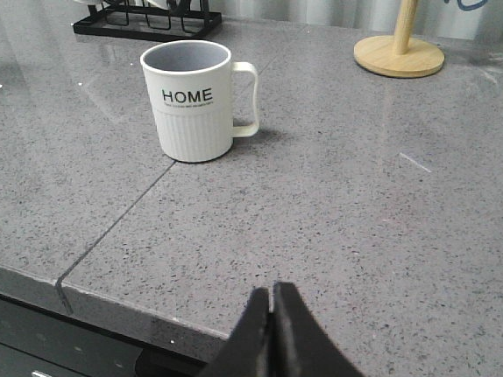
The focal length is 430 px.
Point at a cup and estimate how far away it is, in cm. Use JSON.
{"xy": [187, 73], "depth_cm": 36.9}
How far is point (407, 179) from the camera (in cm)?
40.9
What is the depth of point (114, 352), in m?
0.402
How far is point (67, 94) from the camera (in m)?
0.561
